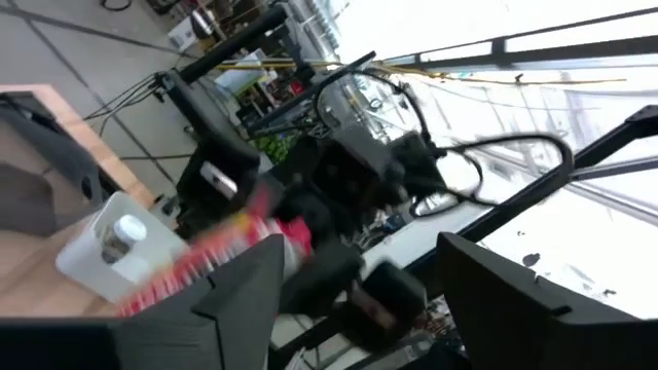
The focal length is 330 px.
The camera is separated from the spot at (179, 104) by 1.04 metres.
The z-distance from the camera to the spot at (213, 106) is 1.17 metres.
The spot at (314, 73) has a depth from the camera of 1.10 metres.
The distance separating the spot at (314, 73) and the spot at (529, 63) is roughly 1.31 metres.
